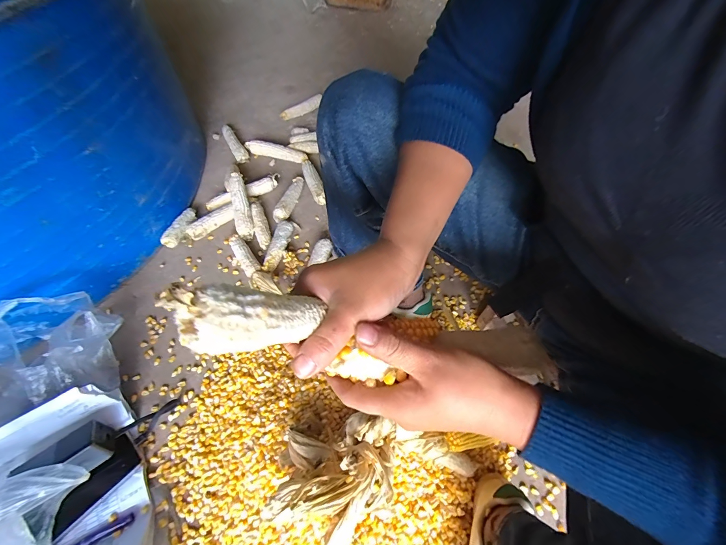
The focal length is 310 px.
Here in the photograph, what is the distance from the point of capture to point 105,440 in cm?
51.8

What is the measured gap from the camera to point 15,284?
531mm

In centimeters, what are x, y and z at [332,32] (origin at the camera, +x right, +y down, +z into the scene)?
(-13.4, -106.9, 140.3)

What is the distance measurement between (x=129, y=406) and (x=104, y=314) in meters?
0.208

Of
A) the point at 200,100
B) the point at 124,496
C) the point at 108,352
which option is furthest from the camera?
the point at 200,100

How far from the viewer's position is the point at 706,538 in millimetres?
156

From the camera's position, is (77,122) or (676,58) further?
(77,122)

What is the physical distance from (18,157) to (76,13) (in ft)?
0.789

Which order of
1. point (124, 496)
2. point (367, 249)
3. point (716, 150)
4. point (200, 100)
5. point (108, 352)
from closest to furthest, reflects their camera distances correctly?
point (716, 150) < point (367, 249) < point (124, 496) < point (108, 352) < point (200, 100)

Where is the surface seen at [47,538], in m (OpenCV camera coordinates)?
(-0.460, 0.387, 0.459)

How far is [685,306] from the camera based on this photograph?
165mm

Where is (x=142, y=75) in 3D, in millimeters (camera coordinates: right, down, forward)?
(-443, -395, 633)

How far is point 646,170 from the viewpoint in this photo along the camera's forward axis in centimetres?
16.3

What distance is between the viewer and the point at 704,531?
156 mm

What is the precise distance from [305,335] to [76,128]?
0.608 meters

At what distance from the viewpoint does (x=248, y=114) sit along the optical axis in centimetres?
104.8

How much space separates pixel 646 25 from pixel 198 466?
2.354 feet

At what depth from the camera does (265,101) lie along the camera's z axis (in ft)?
3.696

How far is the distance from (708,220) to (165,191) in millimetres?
875

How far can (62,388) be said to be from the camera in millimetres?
505

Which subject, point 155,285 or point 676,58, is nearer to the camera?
point 676,58

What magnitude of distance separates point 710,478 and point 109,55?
876mm

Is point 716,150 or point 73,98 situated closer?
point 716,150
